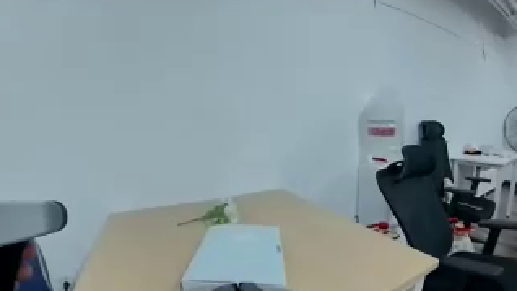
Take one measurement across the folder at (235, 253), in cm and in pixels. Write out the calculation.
Actual size ≈ 23.6 cm
Opposite edges: (193, 254), (281, 253)
Size in the image = √((281 - 193)² + (254 - 253)²) = 88 px
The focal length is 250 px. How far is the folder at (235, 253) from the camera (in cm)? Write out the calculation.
Distance from the camera = focal length × actual size / size in the image = 250 × 23.6 / 88 = 67.0 cm
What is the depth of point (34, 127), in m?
0.996
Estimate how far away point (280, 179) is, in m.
1.448
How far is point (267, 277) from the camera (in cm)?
52.5
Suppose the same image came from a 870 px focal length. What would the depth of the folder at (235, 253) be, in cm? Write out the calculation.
Distance from the camera = focal length × actual size / size in the image = 870 × 23.6 / 88 = 233.3 cm
